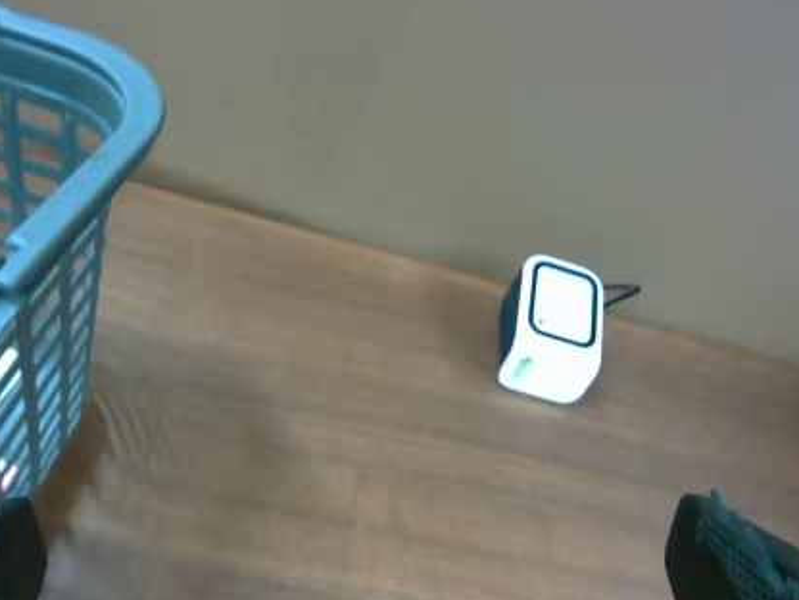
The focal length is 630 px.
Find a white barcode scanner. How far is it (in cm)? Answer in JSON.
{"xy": [552, 333], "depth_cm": 59.9}
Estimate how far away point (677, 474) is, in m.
0.610
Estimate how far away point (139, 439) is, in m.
0.485
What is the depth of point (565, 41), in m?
0.536
